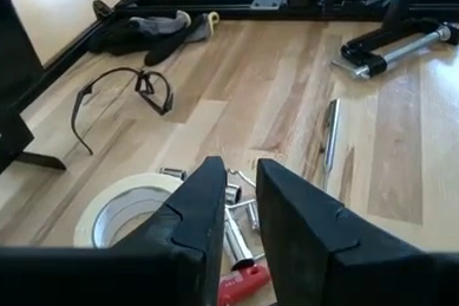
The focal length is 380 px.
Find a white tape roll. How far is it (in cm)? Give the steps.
Pixel: (133, 197)
Opposite edges: (108, 188), (132, 219)
Span in the image = sqrt((132 - 108)^2 + (219 - 188)^2) = 39 px
Physical span ≈ 4.0 cm
Distance from the camera = focal length * physical span / span in the image = 380 * 4.0 / 39 = 39.0 cm
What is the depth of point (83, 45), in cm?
73.3
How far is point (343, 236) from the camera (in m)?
0.06
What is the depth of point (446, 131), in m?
0.41
